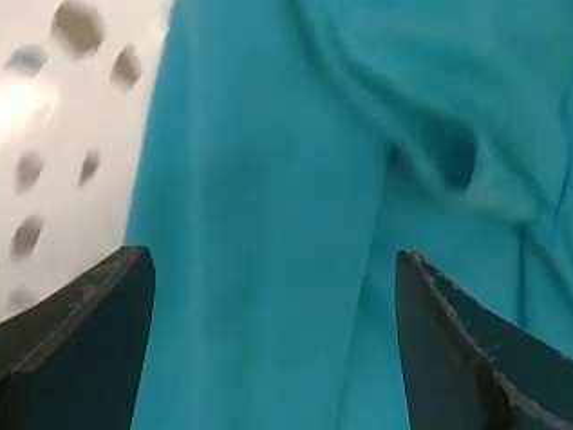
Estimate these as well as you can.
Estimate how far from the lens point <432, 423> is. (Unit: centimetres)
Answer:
10.8
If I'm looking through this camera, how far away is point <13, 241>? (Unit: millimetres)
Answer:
247
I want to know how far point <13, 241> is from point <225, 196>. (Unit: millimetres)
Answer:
76
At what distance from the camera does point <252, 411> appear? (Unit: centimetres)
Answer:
24.8
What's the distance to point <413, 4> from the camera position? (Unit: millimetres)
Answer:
224
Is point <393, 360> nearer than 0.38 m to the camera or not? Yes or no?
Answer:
yes
